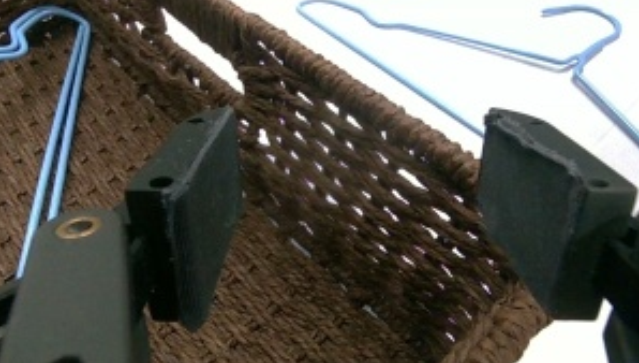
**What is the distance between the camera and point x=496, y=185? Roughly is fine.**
0.10 metres.

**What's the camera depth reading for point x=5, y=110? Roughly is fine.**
0.30 metres.

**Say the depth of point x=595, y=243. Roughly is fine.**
0.08 metres.

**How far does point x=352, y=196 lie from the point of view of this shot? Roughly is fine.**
0.19 metres.

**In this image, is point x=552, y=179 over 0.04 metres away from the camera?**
Yes.

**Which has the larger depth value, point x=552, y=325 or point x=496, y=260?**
Point x=552, y=325.

